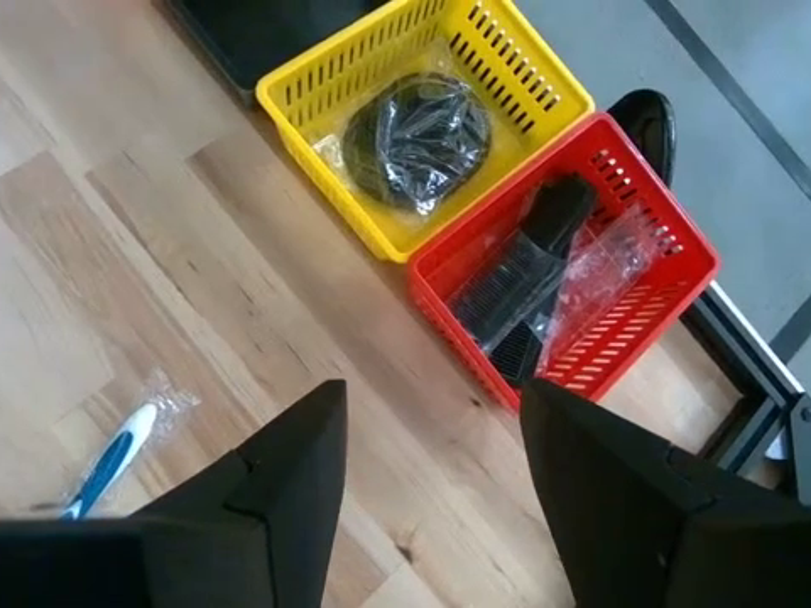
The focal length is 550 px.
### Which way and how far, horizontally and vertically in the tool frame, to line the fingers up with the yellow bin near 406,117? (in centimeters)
The gripper should go 0.2 centimeters to the left and 4.5 centimeters up.

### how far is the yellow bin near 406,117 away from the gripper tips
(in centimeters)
Close to 24.0 centimeters.

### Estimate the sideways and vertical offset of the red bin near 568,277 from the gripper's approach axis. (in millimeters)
The in-plane displacement from the gripper axis to the red bin near 568,277 amounts to 93 millimeters to the right and 43 millimeters down.

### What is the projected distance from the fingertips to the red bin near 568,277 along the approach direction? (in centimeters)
20.9 centimeters in the pointing direction.

